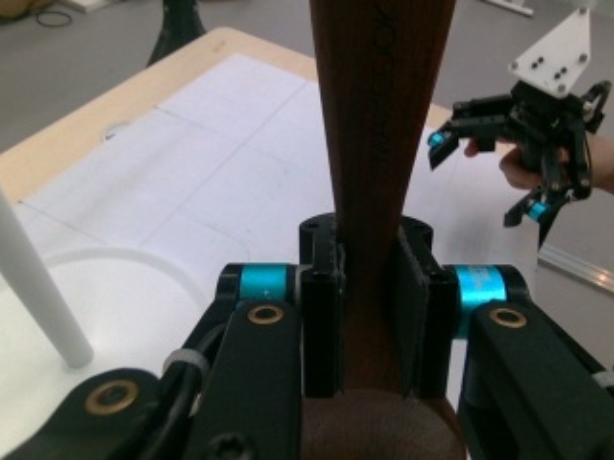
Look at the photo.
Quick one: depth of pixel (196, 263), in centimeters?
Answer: The depth is 39.4 centimeters.
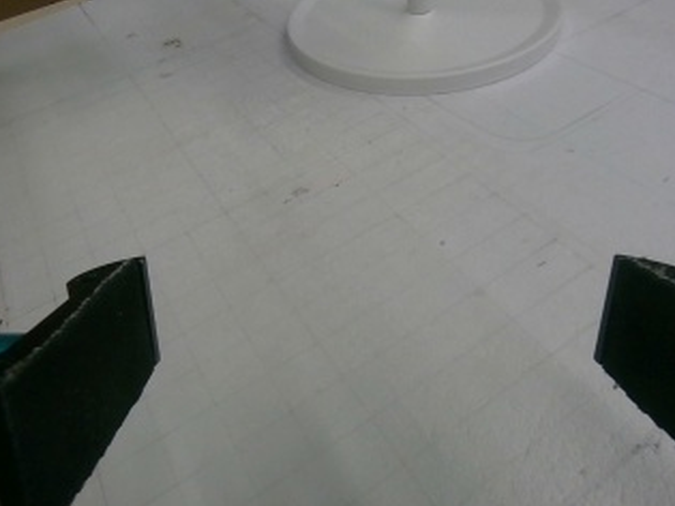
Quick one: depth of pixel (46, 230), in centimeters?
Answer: The depth is 25.9 centimeters.
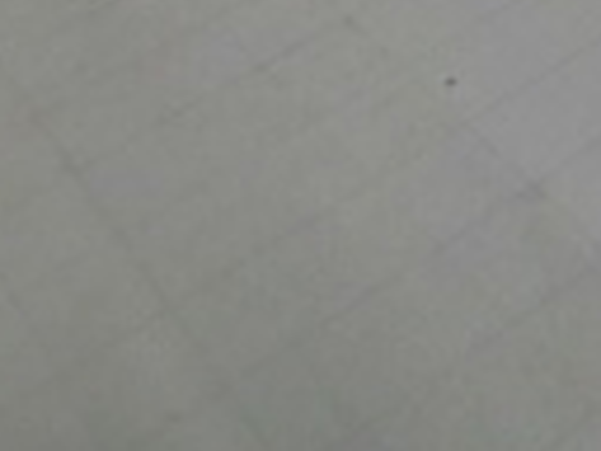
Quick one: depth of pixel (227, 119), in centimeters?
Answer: The depth is 21.5 centimeters.
